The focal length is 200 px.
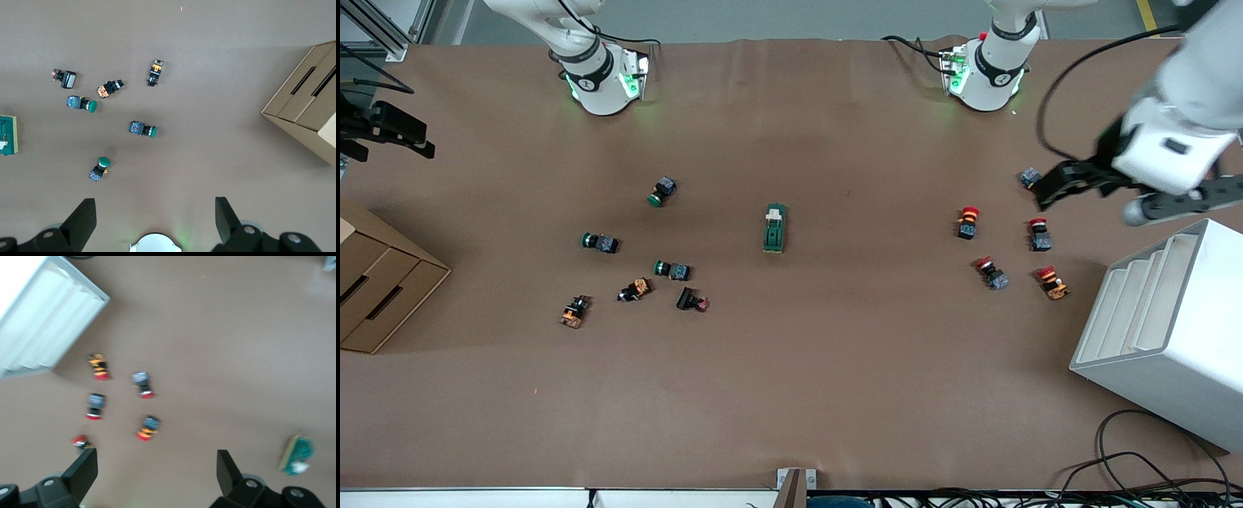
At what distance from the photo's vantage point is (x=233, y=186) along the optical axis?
686 millimetres

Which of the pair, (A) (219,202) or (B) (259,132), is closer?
(A) (219,202)

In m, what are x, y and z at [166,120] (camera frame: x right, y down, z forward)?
(-0.010, -0.018, 0.637)

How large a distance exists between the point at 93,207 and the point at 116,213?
62.9 cm

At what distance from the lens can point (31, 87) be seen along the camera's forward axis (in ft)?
2.020

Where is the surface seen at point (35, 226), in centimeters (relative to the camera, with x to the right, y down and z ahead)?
(-48.3, 35.9, 72.3)

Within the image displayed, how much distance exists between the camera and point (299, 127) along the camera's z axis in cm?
46.0

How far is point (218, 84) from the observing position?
24.10 inches

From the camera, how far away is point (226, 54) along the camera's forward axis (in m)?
0.593

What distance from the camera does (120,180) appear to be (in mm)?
682

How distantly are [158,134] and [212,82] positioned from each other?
22.9 cm

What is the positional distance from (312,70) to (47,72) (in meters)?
0.747

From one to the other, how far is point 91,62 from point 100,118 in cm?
17.0

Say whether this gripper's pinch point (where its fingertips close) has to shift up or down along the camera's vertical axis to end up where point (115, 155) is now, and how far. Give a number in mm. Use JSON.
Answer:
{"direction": "down", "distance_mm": 34}

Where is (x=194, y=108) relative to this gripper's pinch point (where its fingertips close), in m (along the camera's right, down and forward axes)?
(0.089, -0.117, 0.464)

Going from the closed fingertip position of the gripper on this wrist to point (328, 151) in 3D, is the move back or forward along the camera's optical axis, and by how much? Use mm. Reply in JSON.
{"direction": "forward", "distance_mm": 295}

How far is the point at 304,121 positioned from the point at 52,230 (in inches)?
19.30

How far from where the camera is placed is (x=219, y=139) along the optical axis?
65.0cm

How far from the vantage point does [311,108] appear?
17.36 inches

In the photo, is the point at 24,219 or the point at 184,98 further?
the point at 24,219

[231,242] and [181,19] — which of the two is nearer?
[231,242]

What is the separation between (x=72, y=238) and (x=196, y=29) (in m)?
0.591

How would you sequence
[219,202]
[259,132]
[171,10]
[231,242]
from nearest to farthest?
[231,242] → [219,202] → [171,10] → [259,132]

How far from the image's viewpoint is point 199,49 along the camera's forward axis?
59.0 cm

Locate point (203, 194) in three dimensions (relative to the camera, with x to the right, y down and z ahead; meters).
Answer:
(0.119, 0.231, 0.693)

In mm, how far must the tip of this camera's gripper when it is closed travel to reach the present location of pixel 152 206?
583

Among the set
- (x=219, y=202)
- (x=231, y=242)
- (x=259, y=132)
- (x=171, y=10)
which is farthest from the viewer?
(x=259, y=132)
